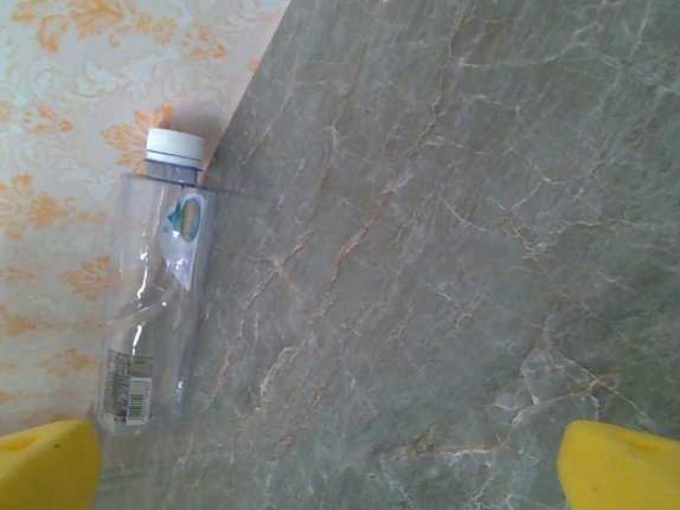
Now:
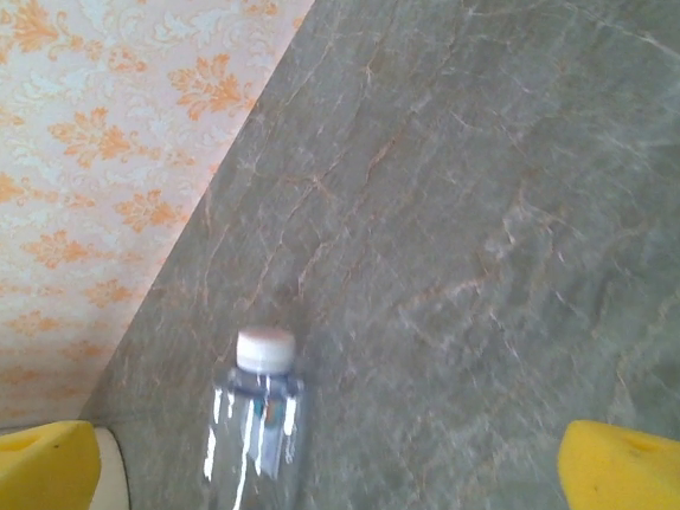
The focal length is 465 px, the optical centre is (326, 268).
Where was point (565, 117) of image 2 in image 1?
[612, 229]
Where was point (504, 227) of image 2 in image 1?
[522, 379]
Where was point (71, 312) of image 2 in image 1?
[28, 384]
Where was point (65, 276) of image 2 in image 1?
[14, 350]
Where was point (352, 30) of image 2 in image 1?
[314, 77]
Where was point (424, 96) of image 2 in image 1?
[404, 172]
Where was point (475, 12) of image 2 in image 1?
[468, 63]
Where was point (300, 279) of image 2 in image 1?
[262, 387]
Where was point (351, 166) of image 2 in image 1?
[316, 252]
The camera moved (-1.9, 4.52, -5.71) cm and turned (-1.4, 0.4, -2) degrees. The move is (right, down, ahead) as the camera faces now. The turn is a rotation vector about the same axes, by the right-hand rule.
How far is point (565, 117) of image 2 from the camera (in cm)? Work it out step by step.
Same point in image 1: (612, 229)
Lens distortion: small
With the camera's turn undone = (612, 229) rotated by (1.4, -0.4, 2) degrees = (610, 228)
Parallax in y = 228 - 117 = 111 px
Pixels from centre = 228 - 268 = -40 px
Depth = (focal length × move down - pixels from centre × move ahead) / parallax = (465 × 4.52 - (-40) × (-5.71)) / 111 = (2101.8 - 228.4) / 111 = 1873.4 / 111 = 16.9 cm
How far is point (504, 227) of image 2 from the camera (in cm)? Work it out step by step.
Same point in image 1: (522, 379)
Lens distortion: small
With the camera's turn undone = (522, 379) rotated by (1.4, -0.4, 2) degrees = (513, 373)
Parallax in y = 373 - 227 = 146 px
Pixels from centre = 373 - 268 = 105 px
Depth = (focal length × move down - pixels from centre × move ahead) / parallax = (465 × 4.52 - 105 × (-5.71)) / 146 = (2101.8 - (-599.55)) / 146 = 2701.35 / 146 = 18.5 cm
